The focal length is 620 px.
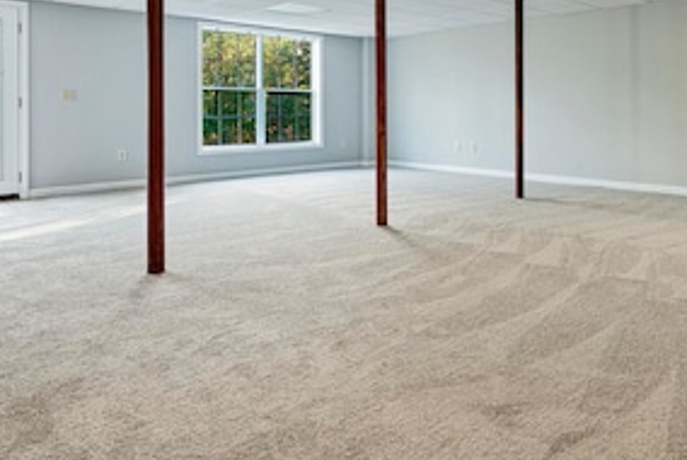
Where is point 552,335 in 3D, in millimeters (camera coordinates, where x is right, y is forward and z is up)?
(1009, 2898, -492)

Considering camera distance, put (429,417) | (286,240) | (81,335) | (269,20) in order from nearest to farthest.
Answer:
1. (429,417)
2. (81,335)
3. (286,240)
4. (269,20)

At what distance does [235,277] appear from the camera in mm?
4252

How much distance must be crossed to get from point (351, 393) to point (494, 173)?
7434 mm

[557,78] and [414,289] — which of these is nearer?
[414,289]

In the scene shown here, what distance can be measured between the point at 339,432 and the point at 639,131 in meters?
6.55

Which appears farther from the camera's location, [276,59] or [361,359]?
[276,59]

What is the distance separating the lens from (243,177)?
9.89 meters

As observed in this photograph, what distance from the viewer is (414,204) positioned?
6900 mm

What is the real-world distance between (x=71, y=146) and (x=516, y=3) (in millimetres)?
5930

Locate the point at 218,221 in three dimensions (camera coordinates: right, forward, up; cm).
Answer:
(-111, 633, 13)

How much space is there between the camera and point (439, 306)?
3411 millimetres

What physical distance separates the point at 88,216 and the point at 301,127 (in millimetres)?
4721

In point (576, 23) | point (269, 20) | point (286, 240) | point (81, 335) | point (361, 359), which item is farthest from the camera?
point (269, 20)

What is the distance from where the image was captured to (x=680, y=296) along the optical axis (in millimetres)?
3316

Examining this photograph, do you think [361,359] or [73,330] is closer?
[361,359]

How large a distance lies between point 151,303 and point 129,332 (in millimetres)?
471

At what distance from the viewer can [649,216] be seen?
224 inches

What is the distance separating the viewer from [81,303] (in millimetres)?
3871

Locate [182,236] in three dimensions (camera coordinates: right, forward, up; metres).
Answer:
(-1.28, 5.68, 0.00)

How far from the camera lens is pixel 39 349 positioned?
318cm

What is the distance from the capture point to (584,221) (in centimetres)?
559

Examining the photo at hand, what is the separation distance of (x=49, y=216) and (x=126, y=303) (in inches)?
142
